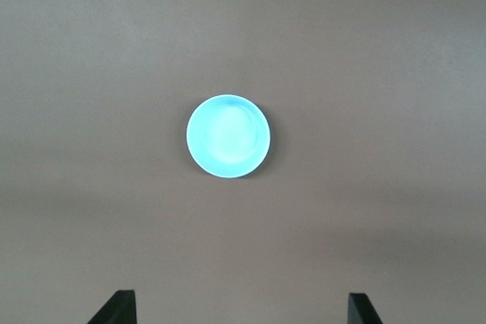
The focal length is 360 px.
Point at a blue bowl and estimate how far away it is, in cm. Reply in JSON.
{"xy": [228, 135], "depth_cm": 55.5}
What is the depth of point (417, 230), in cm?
58.6
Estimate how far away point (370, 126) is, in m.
0.554
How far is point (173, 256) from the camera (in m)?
0.602
